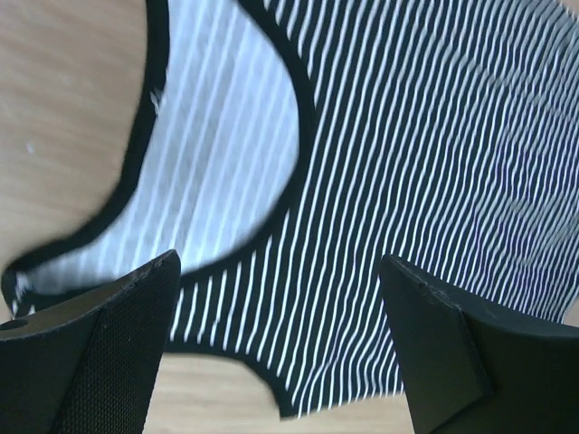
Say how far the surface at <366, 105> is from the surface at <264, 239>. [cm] 12.2 cm
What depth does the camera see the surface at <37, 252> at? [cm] 19.5 cm
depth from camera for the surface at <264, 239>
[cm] 24.9 cm
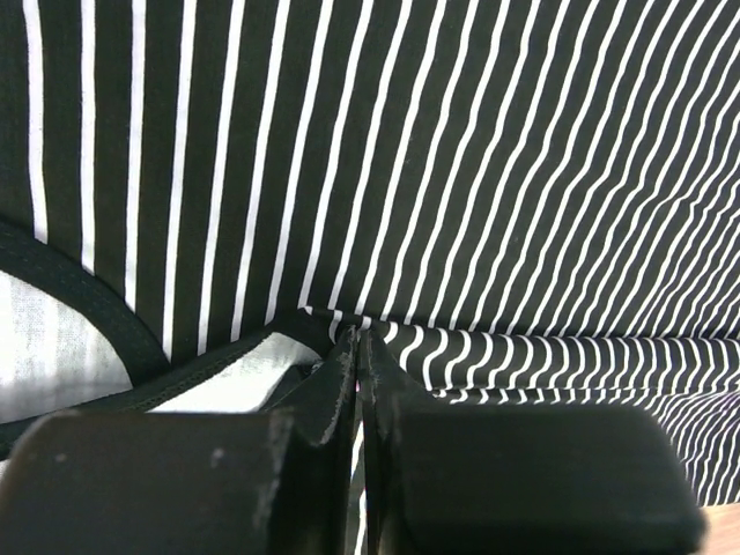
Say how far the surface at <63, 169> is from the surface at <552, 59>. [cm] 14.6 cm
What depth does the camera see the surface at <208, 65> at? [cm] 11.4 cm
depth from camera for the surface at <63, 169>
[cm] 11.5 cm
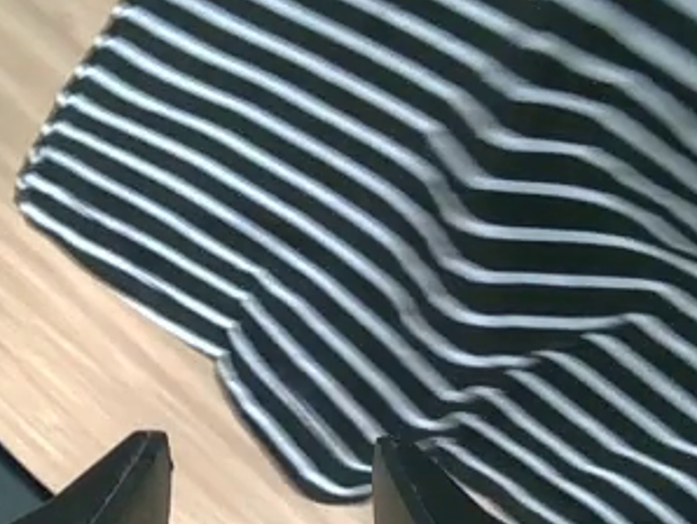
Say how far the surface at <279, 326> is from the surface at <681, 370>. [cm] 10.3 cm
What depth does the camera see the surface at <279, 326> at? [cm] 25.3 cm
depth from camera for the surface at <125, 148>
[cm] 26.1 cm
